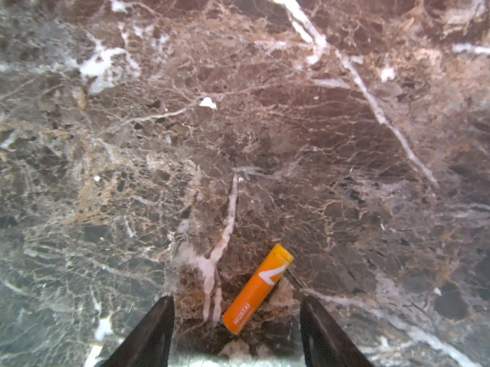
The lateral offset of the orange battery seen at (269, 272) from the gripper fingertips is 1.7 centimetres to the right.
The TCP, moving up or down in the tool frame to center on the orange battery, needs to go 1.2 centimetres up.
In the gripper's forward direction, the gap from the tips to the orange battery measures 0.8 centimetres.
